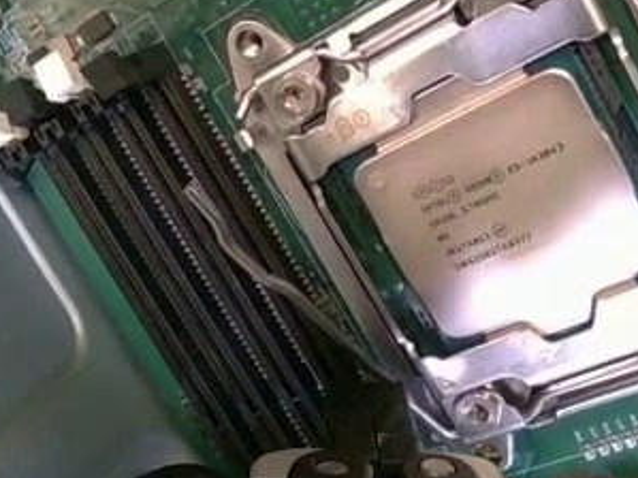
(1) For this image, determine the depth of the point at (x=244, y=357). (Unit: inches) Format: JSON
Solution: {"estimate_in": 7.2}
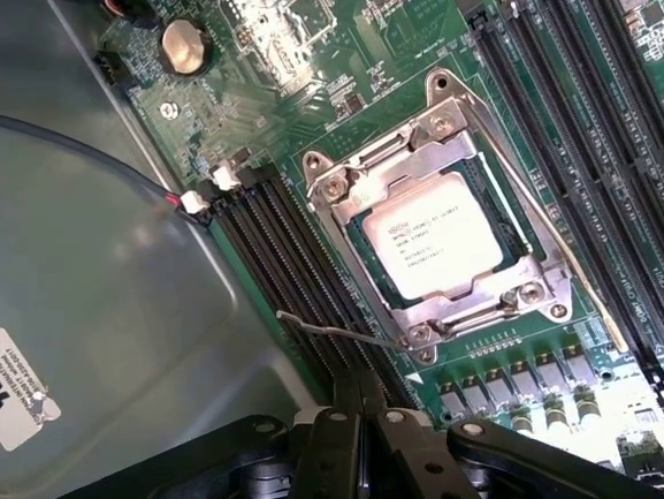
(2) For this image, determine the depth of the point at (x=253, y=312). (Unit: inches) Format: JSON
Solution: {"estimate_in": 8.6}
